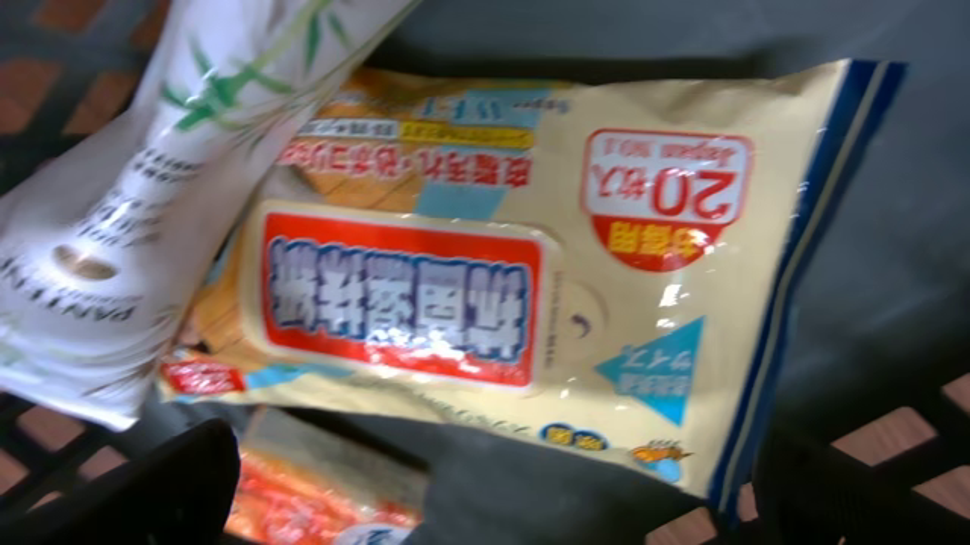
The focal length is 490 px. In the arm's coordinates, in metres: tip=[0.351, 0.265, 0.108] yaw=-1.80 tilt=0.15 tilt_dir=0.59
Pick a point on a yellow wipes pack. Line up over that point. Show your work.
Yellow wipes pack: at (526, 288)
Spot straight below the gripper: (500, 347)
Error right in the picture: about 0.006 m
Error up in the picture: about 0.018 m
Picture right, in the arm's axes = (cos(yaw), sin(yaw)) = (cos(-1.80), sin(-1.80)) = (-0.227, -0.974)
Picture up, in the arm's axes = (-sin(yaw), cos(yaw)) = (0.974, -0.227)
Move = error right * picture right + error up * picture up = 0.006 * (-0.227, -0.974) + 0.018 * (0.974, -0.227) = (0.016, -0.010) m
New position = tip + move = (0.351, 0.265) + (0.016, -0.010) = (0.367, 0.255) m
Length of the move = sqrt(0.016^2 + (-0.010)^2) = 0.019 m
Lined up already (within 0.02 m)? 0.019 < 0.02, so yes
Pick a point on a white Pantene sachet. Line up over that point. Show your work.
White Pantene sachet: at (115, 221)
Spot straight below the gripper: (500, 347)
Error right in the picture: about -0.079 m
Error up in the picture: about 0.039 m
Picture right, in the arm's axes = (cos(yaw), sin(yaw)) = (cos(-1.80), sin(-1.80)) = (-0.227, -0.974)
Picture up, in the arm's axes = (-sin(yaw), cos(yaw)) = (0.974, -0.227)
Move = error right * picture right + error up * picture up = -0.079 * (-0.227, -0.974) + 0.039 * (0.974, -0.227) = (0.056, 0.068) m
New position = tip + move = (0.351, 0.265) + (0.056, 0.068) = (0.407, 0.333) m
Length of the move = sqrt(0.056^2 + 0.068^2) = 0.088 m
Lined up already (within 0.02 m)? 0.088 >= 0.02, so no
